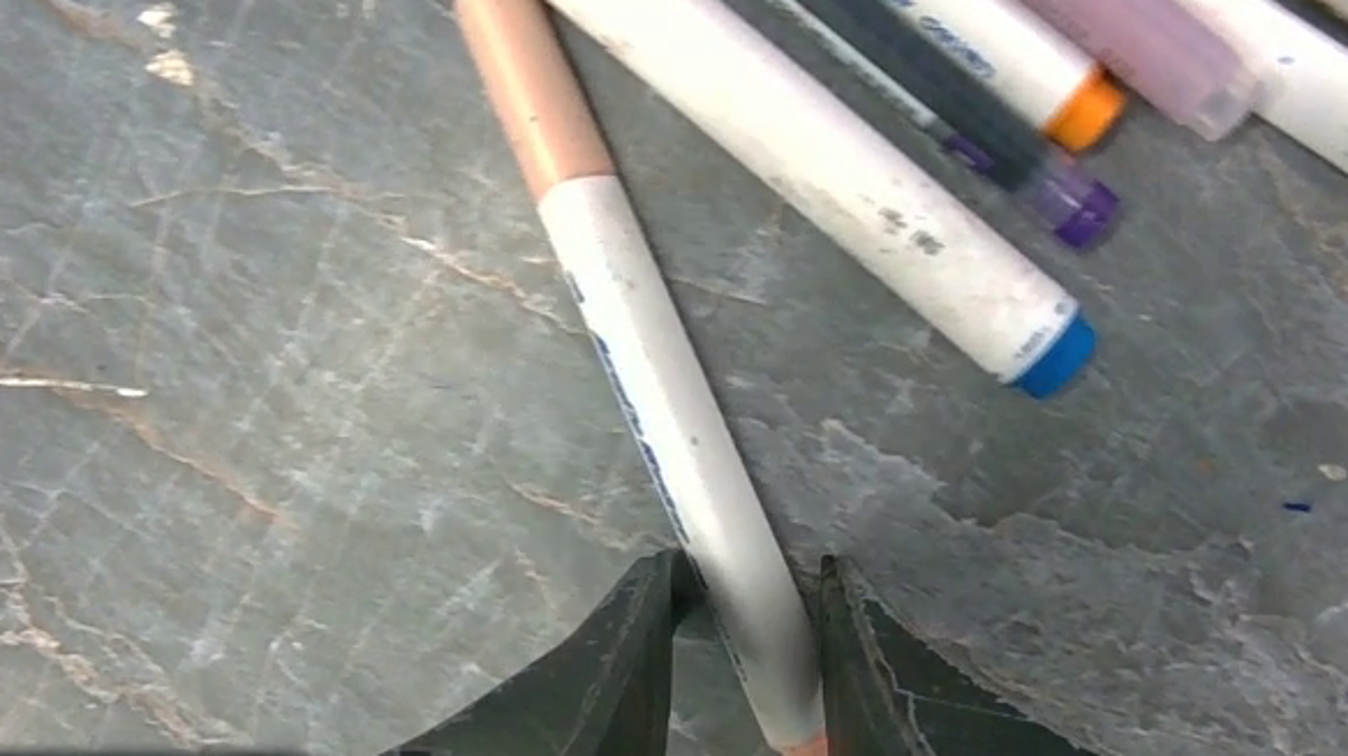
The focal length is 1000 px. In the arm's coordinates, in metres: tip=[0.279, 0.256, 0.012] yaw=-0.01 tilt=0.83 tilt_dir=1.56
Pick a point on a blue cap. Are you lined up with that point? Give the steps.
Blue cap: pixel (1069, 350)
Where the gripper would land, going straight down: (745, 575)
Error right in the image ≈ 0.046 m
Error up in the image ≈ 0.033 m
Image right, in the arm's axes = (cos(yaw), sin(yaw)) = (cos(-0.01), sin(-0.01)) = (1.000, -0.010)
Image up, in the arm's axes = (-sin(yaw), cos(yaw)) = (0.010, 1.000)
Move = error right × image right + error up × image up = 0.046 × (1.000, -0.010) + 0.033 × (0.010, 1.000) = (0.046, 0.033) m
New position = tip + move = (0.279, 0.256) + (0.046, 0.033) = (0.325, 0.289) m
Distance to move = √(0.046² + 0.033²) = 0.057 m
Lined up (within 0.02 m)? 0.057 ≥ 0.02, so no
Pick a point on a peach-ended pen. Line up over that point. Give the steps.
Peach-ended pen: pixel (539, 102)
Where the gripper would land, going straight down: (745, 575)
Error right in the image ≈ -0.029 m
Error up in the image ≈ 0.070 m
Image right, in the arm's axes = (cos(yaw), sin(yaw)) = (cos(-0.01), sin(-0.01)) = (1.000, -0.010)
Image up, in the arm's axes = (-sin(yaw), cos(yaw)) = (0.010, 1.000)
Move = error right × image right + error up × image up = -0.029 × (1.000, -0.010) + 0.070 × (0.010, 1.000) = (-0.028, 0.070) m
New position = tip + move = (0.279, 0.256) + (-0.028, 0.070) = (0.251, 0.326) m
Distance to move = √((-0.028)² + 0.070²) = 0.075 m
Already lined up (within 0.02 m)? 0.075 ≥ 0.02, so no
